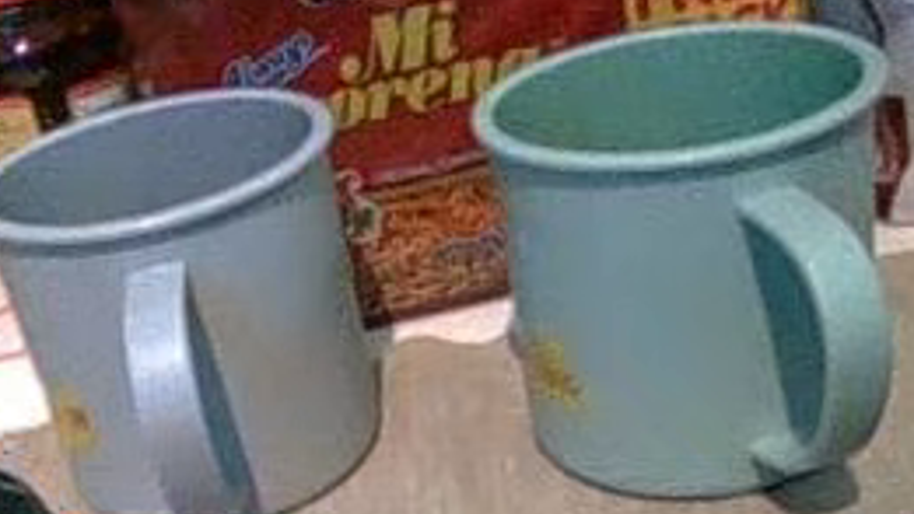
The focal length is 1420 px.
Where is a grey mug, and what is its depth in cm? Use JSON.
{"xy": [166, 236], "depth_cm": 28.4}
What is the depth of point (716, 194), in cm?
26.0
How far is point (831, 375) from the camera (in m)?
0.246
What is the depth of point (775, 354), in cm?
27.7
